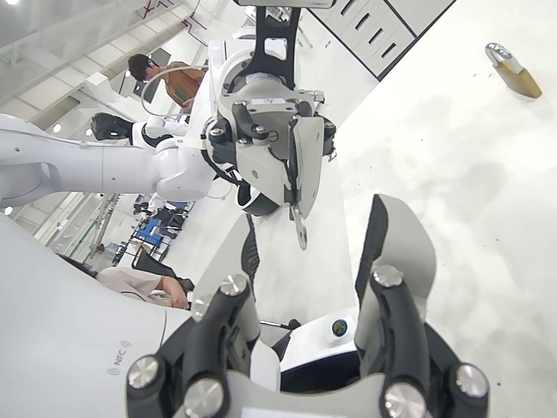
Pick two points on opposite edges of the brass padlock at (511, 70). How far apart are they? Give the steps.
Real span: about 6.8 cm
Edges: (489, 42), (533, 98)
Span in pixels = sqrt((533 - 489)^2 + (98 - 42)^2) = 71 px
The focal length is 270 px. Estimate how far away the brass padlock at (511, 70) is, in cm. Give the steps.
Depth = focal length * real span / span in pixels = 270 * 6.8 / 71 = 25.9 cm
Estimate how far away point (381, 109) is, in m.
0.485
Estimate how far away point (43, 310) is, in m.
0.281
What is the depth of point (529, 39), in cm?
28.1
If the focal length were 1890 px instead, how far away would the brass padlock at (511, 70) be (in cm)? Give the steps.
Depth = focal length * real span / span in pixels = 1890 * 6.8 / 71 = 181.0 cm
